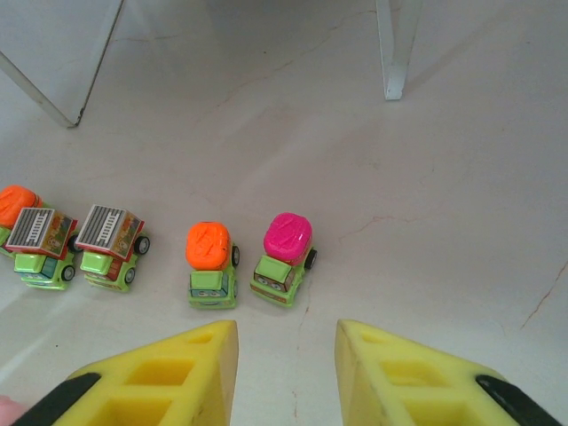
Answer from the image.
range to the orange-topped truck at pixel (210, 266) = 20.4 centimeters
the grey-roofed truck at pixel (111, 242) distance from lens = 21.5 centimeters
the pink-topped truck at pixel (285, 257) camera depth = 20.0 centimeters
viewer distance to pixel (456, 136) = 25.4 centimeters
pixel (209, 319) camera distance = 22.3 centimeters
depth reading for pixel (138, 78) = 32.8 centimeters
pixel (74, 404) observed depth = 5.5 centimeters
